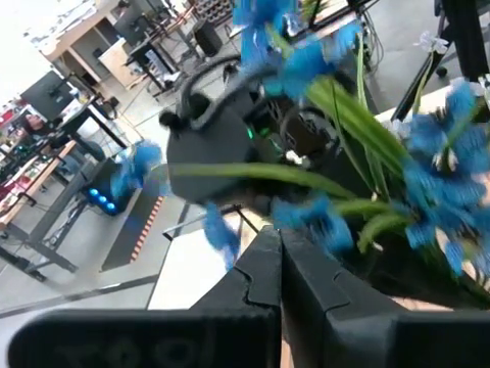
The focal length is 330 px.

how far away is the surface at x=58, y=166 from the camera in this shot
3.57 m.
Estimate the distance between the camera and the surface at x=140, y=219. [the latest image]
3.34 m.
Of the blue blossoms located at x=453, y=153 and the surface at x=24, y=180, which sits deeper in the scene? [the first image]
The surface at x=24, y=180.
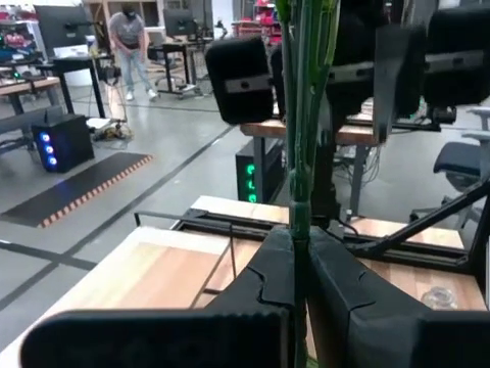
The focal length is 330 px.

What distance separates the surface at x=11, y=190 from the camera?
3.15 m.
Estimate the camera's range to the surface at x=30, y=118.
3.32 m.
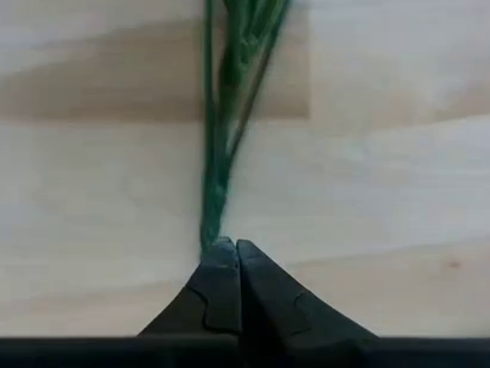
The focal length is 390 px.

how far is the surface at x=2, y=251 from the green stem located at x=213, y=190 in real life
0.07 m.
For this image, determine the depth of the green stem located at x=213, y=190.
0.12 m.
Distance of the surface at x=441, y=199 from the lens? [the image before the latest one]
2.60 m.
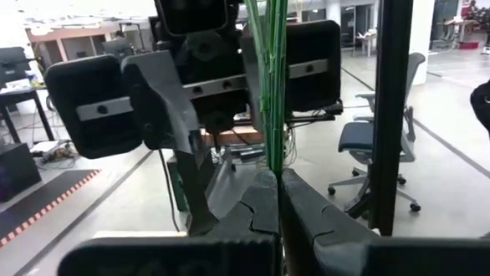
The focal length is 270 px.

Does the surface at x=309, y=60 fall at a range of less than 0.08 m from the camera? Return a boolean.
False
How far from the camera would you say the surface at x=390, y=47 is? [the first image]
2.88 m.
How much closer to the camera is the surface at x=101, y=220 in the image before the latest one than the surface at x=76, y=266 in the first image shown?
3.29 m.
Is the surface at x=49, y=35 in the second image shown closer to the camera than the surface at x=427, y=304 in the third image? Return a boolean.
False
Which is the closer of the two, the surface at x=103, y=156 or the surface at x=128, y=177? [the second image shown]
The surface at x=128, y=177.
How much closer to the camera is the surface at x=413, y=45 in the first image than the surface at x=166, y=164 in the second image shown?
0.88 m.
